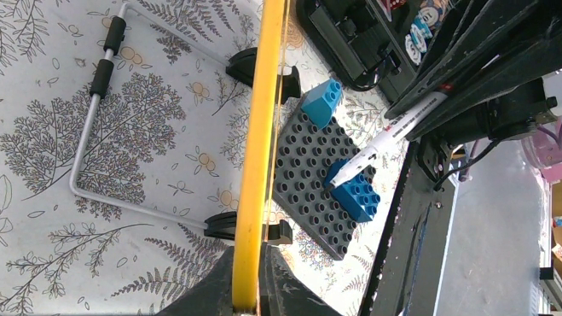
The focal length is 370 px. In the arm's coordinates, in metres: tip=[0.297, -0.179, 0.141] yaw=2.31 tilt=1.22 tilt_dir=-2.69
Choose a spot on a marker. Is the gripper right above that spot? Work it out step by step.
Marker: pixel (402, 125)
Spot straight below the gripper: (140, 273)
Error right in the image: about 0.077 m
Error up in the image: about 0.072 m
Image right, in the arm's axes = (cos(yaw), sin(yaw)) = (cos(2.31), sin(2.31)) = (-0.674, 0.739)
Image up, in the arm's axes = (-sin(yaw), cos(yaw)) = (-0.739, -0.674)
Move = error right * image right + error up * image up = 0.077 * (-0.674, 0.739) + 0.072 * (-0.739, -0.674) = (-0.105, 0.008) m
Target = tip + move = (0.297, -0.179) + (-0.105, 0.008) = (0.192, -0.171) m
Length of the move = sqrt((-0.105)^2 + 0.008^2) = 0.105 m
Lined up (within 0.02 m)? 0.105 >= 0.02, so no
